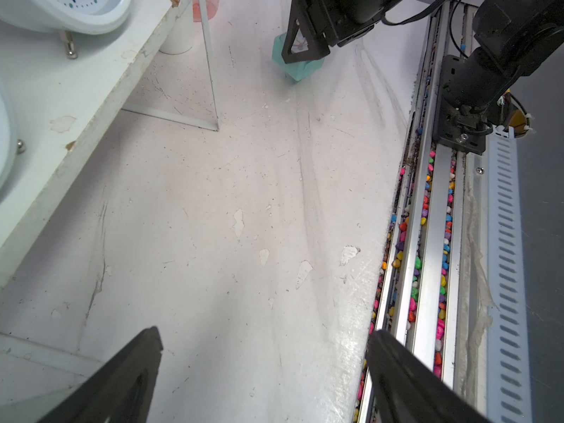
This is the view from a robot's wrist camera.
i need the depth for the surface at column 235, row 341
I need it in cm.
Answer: 23
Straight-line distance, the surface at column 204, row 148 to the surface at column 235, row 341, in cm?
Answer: 22
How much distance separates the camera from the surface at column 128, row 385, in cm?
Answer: 7
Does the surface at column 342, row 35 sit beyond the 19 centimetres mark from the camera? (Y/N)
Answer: Y
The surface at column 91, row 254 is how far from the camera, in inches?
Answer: 10
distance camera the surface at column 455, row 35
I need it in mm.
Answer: 491
